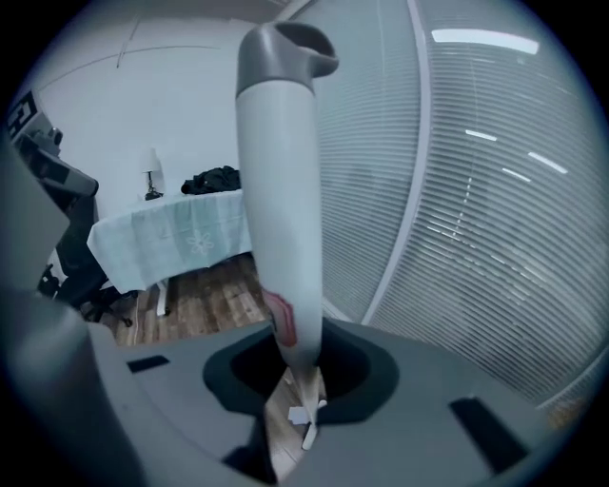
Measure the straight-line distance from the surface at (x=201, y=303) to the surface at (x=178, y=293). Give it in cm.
28.5 centimetres
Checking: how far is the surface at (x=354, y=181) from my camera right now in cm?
58.3 centimetres
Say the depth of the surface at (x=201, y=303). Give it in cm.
91.0 centimetres
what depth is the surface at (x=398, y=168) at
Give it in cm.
42.6 centimetres
